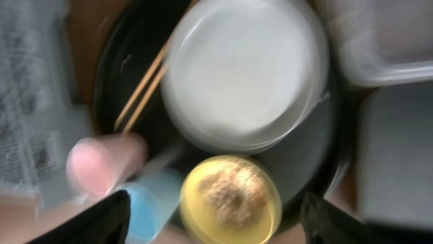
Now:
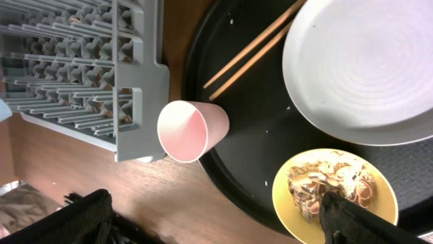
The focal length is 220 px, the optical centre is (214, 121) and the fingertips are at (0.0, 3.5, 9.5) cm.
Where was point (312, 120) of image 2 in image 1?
[204, 139]
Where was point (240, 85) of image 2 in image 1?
[146, 114]
